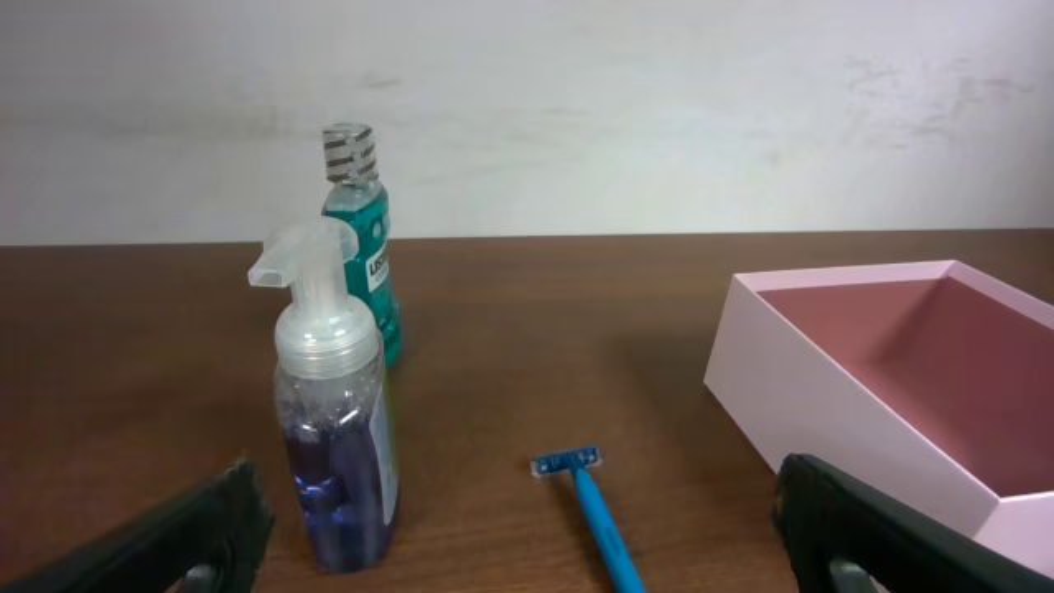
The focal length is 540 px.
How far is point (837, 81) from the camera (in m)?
0.610
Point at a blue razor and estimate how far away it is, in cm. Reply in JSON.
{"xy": [572, 460], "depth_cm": 31.8}
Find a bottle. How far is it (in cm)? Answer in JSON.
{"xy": [331, 386], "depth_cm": 21.3}
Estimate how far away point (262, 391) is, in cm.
37.2
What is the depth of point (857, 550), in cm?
7.4
